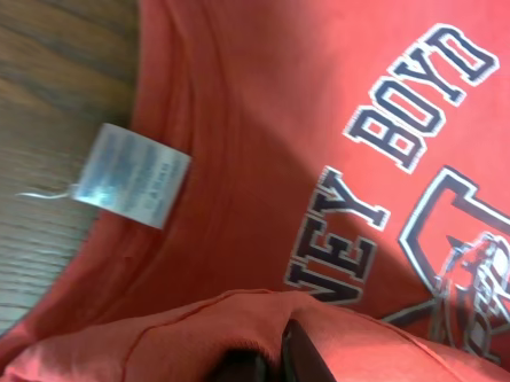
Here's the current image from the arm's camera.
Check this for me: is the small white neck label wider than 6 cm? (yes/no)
No

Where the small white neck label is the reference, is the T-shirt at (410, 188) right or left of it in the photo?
Right

